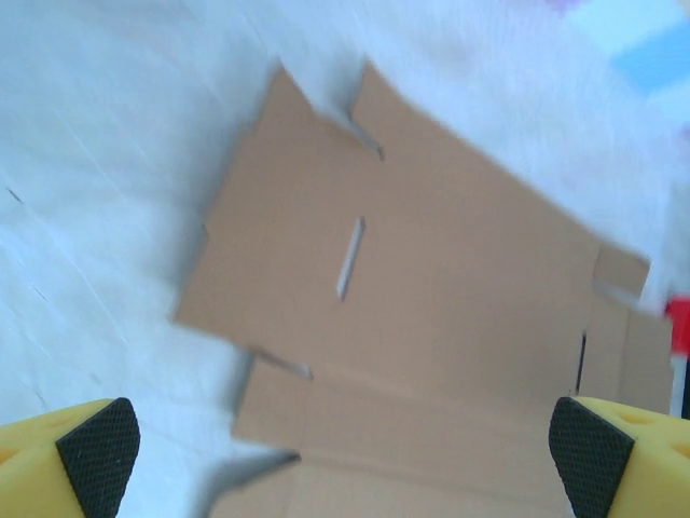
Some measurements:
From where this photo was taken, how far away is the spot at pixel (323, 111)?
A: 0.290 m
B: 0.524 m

A

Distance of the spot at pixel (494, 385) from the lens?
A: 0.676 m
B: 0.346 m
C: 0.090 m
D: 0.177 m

B

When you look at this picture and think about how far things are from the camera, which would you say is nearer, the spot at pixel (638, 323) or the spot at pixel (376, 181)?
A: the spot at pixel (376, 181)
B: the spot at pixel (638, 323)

A

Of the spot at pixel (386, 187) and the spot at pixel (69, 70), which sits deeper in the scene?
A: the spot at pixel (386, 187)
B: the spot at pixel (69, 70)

A

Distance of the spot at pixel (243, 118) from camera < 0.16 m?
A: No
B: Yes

A

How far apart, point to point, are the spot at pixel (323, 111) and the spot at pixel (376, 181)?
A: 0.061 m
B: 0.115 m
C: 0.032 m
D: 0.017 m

A

